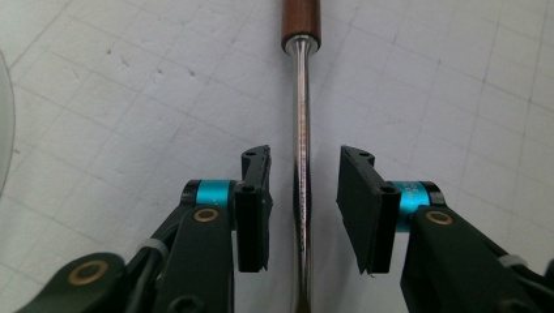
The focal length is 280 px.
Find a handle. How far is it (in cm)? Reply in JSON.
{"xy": [301, 24], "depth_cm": 11.7}
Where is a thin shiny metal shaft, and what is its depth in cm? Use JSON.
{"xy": [301, 44], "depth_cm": 11.8}
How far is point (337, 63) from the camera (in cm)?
13.6
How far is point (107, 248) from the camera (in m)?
0.106
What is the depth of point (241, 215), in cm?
7.1
